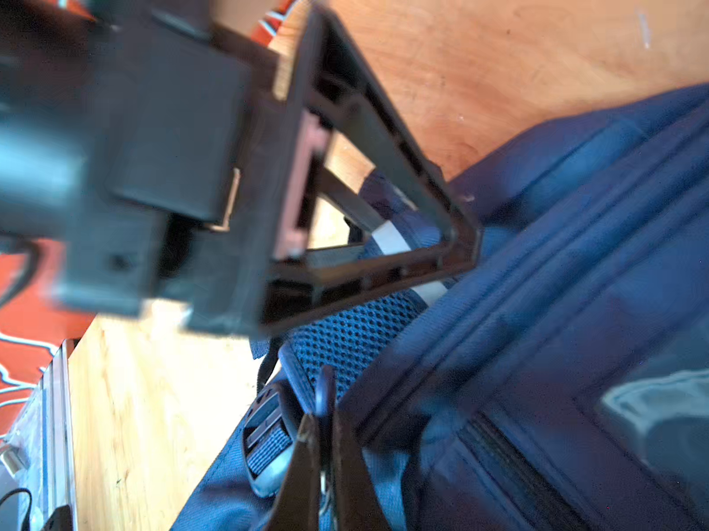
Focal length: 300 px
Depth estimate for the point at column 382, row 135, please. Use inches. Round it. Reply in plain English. Relative to the camera, the point at column 382, row 135 sits at a depth of 3 inches.
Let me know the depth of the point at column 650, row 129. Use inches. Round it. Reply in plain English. The depth of the point at column 650, row 129 is 5 inches.
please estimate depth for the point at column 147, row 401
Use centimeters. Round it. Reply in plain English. The estimated depth of the point at column 147, row 401 from the camera is 28 centimeters.
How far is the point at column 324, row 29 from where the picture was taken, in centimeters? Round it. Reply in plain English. From the lens, the point at column 324, row 29 is about 6 centimeters away.
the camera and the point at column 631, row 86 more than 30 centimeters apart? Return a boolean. false
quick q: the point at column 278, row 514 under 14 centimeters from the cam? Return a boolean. true
